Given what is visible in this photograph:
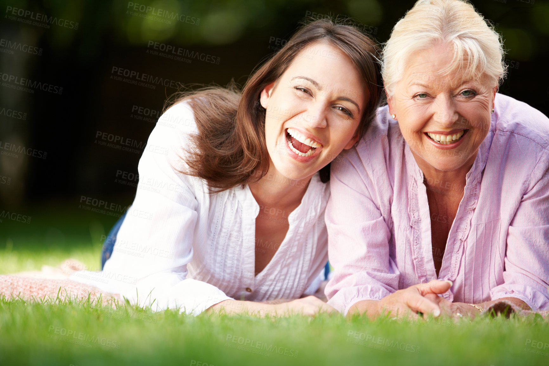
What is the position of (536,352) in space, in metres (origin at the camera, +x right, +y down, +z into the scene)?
(0.92, 0.59, 3.73)

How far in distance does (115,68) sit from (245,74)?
2.60 meters

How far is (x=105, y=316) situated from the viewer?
439 cm

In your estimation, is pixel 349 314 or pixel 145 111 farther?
pixel 145 111

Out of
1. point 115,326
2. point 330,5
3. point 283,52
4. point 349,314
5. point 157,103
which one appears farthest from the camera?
point 157,103

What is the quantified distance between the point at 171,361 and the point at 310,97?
9.26ft

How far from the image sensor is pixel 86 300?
18.0 ft

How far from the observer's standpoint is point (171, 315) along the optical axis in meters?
4.49

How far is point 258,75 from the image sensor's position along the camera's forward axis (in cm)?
634

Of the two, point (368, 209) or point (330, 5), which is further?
point (330, 5)

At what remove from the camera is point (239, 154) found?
21.2ft

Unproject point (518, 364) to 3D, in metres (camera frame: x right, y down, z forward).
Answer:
(0.79, 0.58, 3.44)

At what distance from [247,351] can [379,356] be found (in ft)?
1.45

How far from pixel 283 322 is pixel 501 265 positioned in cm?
193

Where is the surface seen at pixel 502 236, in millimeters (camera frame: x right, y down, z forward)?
(1243, 289, 5801)

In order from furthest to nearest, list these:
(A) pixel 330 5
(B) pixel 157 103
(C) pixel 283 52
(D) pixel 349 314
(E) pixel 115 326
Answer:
(B) pixel 157 103, (A) pixel 330 5, (C) pixel 283 52, (D) pixel 349 314, (E) pixel 115 326

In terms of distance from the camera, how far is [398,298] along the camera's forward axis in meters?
5.24

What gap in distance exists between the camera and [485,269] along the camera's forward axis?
5949mm

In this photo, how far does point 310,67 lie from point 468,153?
101 cm

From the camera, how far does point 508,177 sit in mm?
5805

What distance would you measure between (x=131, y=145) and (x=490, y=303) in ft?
44.7

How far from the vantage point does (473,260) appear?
5902 millimetres

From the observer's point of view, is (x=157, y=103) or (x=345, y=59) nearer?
(x=345, y=59)
